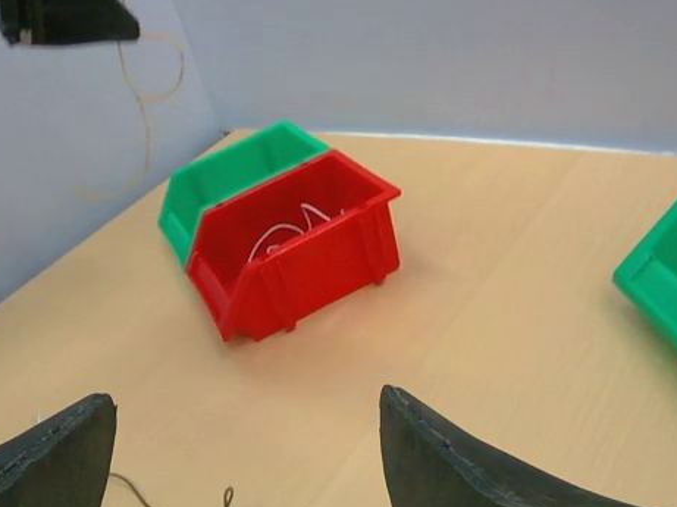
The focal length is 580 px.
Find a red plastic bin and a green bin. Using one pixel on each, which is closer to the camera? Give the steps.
Red plastic bin: at (268, 263), depth ≈ 44.5 cm
Green bin: at (222, 175), depth ≈ 63.8 cm
Depths: 44.5 < 63.8
Closer to the camera: red plastic bin
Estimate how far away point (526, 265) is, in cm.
46.6
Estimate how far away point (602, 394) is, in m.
0.36
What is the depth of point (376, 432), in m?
0.39
